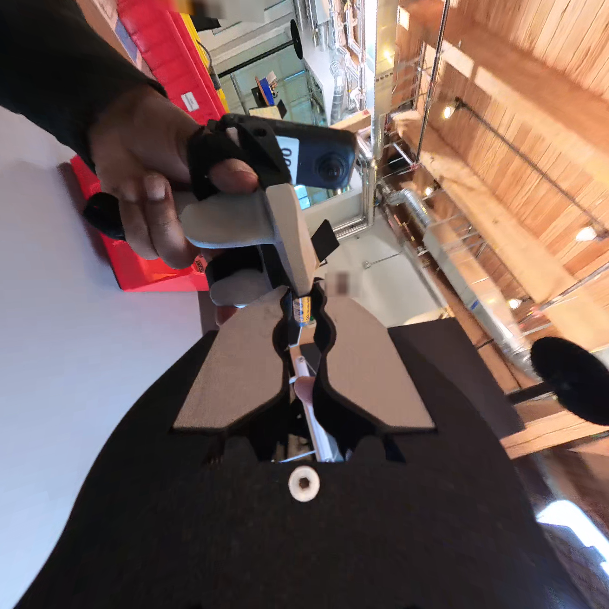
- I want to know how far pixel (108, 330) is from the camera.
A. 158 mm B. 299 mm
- B
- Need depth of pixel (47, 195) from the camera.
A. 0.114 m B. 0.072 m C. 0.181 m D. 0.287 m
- D
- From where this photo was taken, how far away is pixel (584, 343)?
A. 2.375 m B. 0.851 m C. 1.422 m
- A
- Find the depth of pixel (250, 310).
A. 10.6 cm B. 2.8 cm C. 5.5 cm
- A
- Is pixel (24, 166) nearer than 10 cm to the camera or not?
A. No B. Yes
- A
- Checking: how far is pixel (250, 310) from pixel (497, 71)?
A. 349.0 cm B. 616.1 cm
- A
